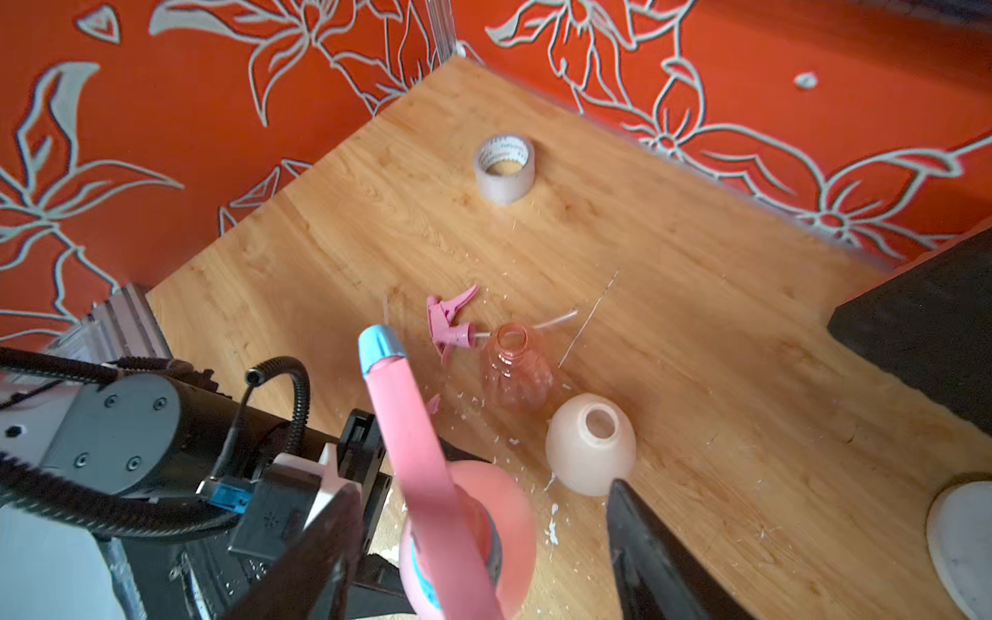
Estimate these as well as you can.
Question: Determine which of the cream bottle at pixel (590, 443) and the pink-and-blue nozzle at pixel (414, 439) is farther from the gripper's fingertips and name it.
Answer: The cream bottle.

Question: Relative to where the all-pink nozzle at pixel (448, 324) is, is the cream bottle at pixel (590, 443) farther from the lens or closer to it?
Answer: Closer.

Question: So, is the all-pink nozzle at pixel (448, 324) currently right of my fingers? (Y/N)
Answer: N.

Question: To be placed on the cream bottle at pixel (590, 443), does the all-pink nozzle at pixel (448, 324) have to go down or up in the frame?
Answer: Down.

